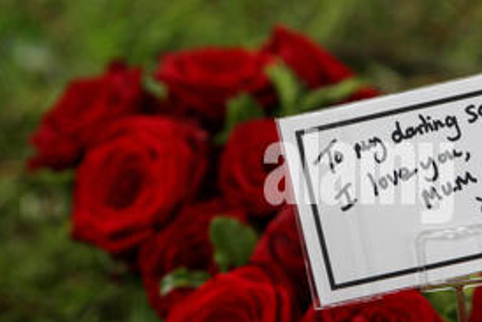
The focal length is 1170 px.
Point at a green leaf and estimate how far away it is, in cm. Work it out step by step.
Location: (329, 94)
Edges: (299, 106), (363, 81)
Size in the image = √((363 − 299)² + (106 − 81)²) = 69 px
Real size ≈ 3.1 cm
Depth = focal length × real size / size in the image = 1170 × 3.1 / 69 = 52.6 cm
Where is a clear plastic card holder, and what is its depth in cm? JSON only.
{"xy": [460, 289], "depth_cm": 41.2}
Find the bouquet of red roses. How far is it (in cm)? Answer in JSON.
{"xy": [255, 264], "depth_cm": 44.3}
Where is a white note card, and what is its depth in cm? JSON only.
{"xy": [437, 180], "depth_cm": 41.5}
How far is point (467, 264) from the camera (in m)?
0.410
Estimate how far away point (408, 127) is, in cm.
41.6
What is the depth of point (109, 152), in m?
0.513
